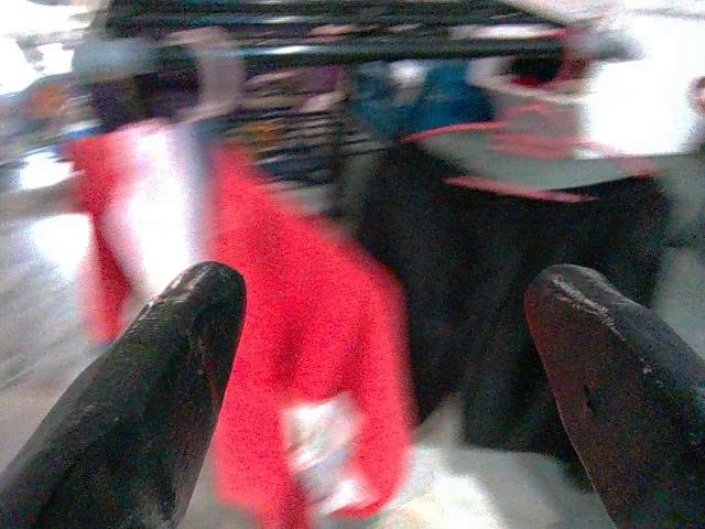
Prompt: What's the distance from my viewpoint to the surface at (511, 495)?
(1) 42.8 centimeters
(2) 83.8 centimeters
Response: 2

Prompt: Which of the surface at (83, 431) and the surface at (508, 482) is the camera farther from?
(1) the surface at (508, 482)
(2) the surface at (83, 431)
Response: 1

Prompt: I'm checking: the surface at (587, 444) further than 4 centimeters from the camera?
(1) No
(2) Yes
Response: 2

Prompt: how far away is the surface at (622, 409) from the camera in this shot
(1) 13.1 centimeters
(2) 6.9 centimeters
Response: 2

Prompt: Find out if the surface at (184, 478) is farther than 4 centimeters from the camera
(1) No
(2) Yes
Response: 2

